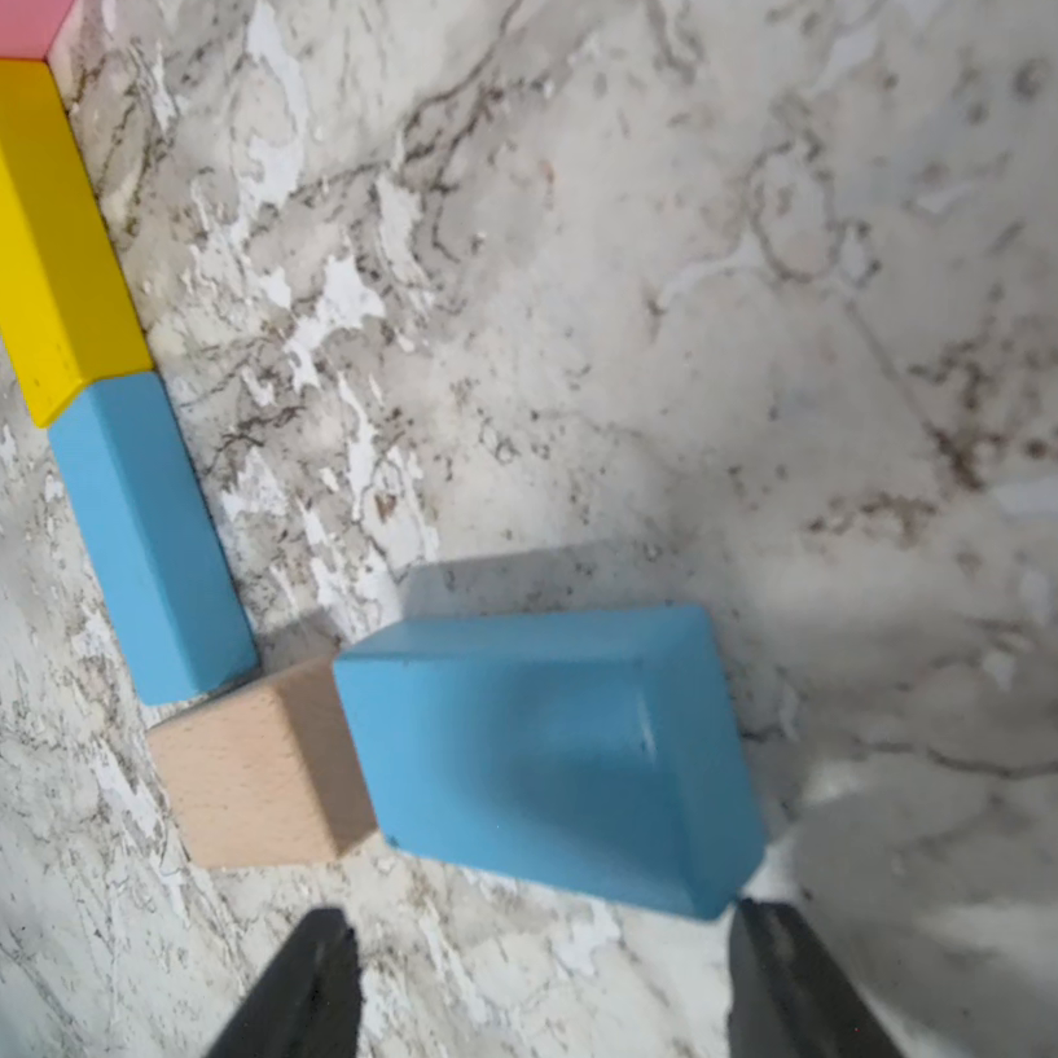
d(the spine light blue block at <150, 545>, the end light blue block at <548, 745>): 96 mm
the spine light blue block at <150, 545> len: 57 mm
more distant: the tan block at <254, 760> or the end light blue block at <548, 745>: The tan block
